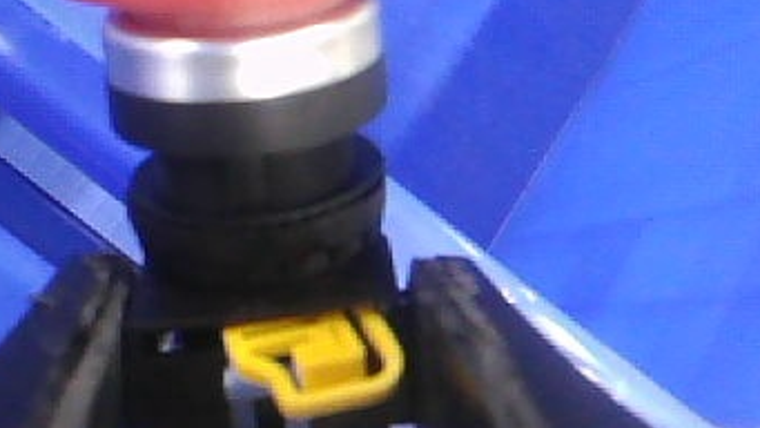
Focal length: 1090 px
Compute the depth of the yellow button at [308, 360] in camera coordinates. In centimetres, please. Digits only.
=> 10.1
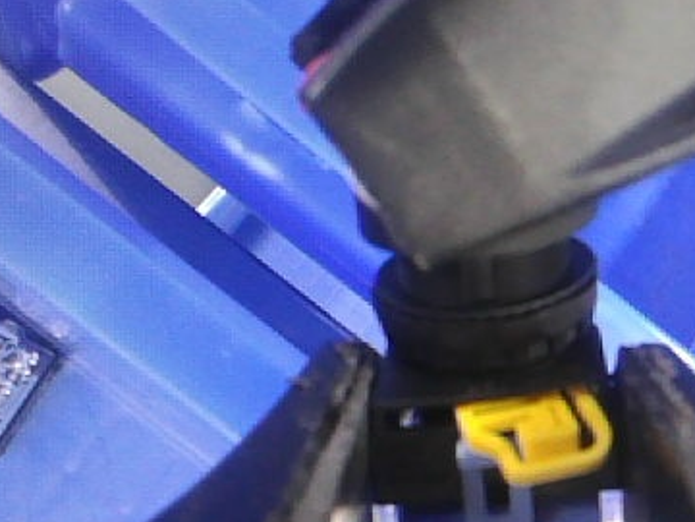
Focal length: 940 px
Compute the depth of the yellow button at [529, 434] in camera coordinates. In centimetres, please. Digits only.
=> 10.3
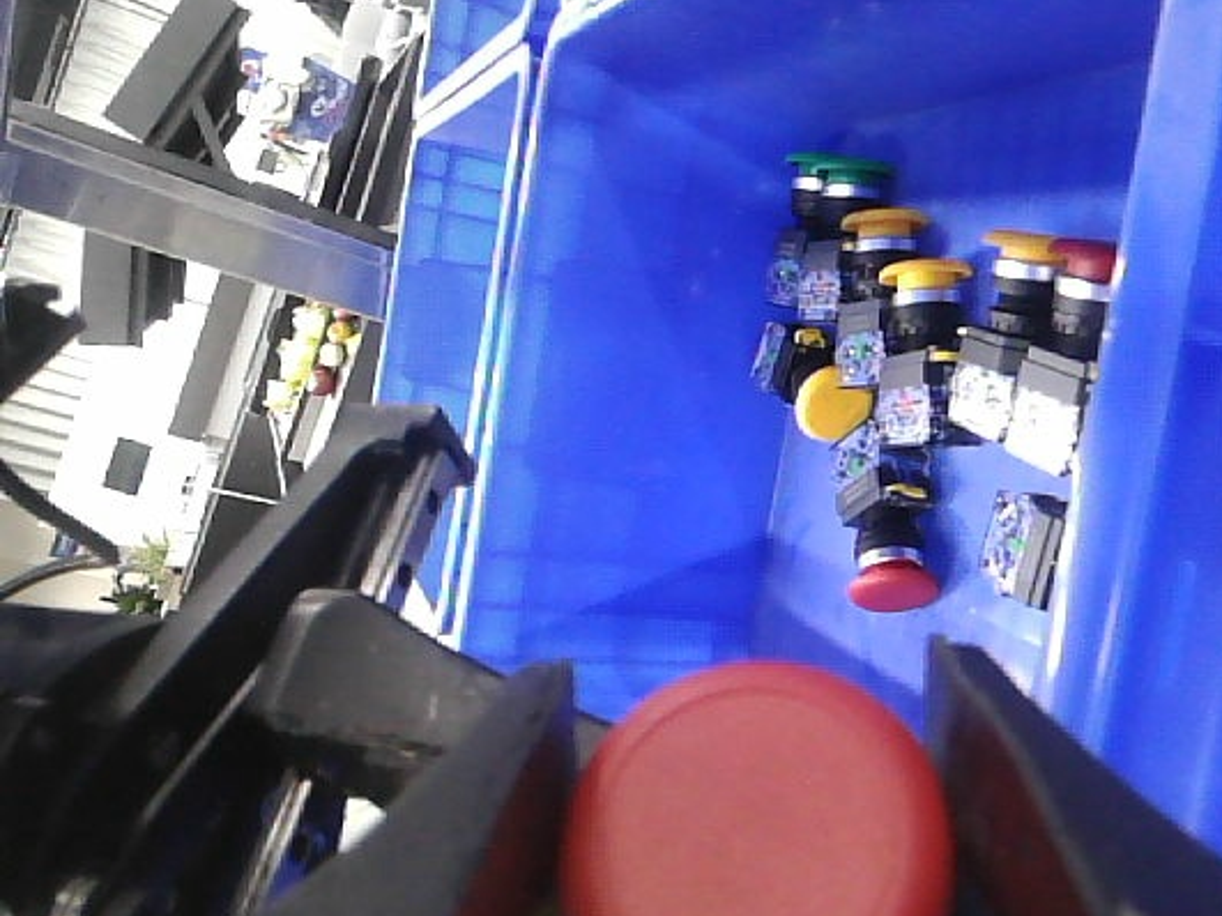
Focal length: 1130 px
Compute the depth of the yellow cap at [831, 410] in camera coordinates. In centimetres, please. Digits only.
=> 52.0
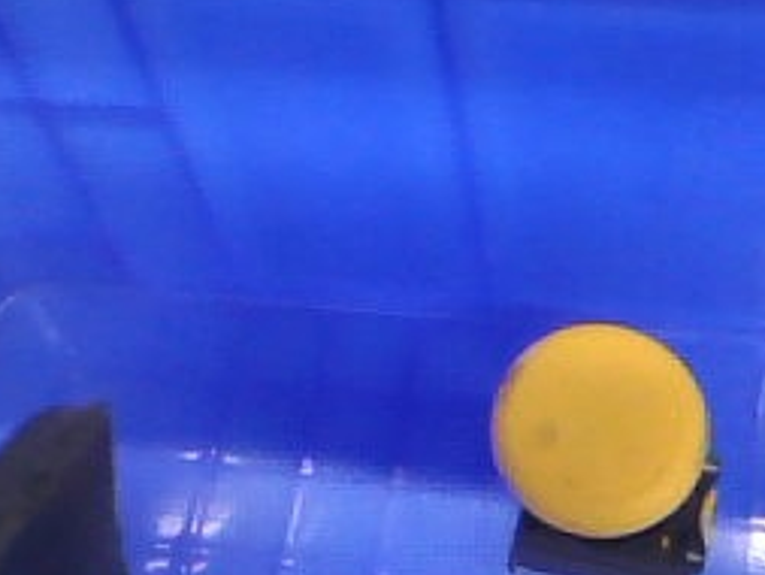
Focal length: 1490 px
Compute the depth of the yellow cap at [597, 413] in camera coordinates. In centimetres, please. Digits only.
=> 26.7
